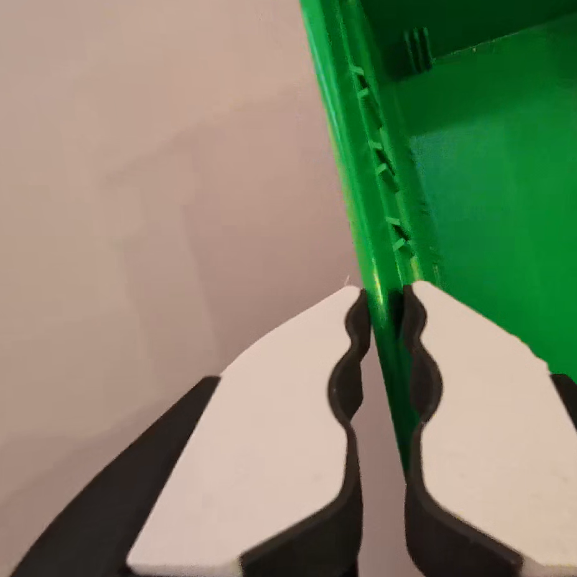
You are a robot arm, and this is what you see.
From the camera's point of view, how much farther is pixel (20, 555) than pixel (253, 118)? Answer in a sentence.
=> The extra depth of pixel (20, 555) over pixel (253, 118) is 4.1 centimeters.
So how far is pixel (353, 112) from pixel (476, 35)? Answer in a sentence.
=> Taking depth into account, pixel (353, 112) and pixel (476, 35) are 10.9 centimeters apart.
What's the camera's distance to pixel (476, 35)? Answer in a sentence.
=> The range from the camera to pixel (476, 35) is 20.9 centimeters.
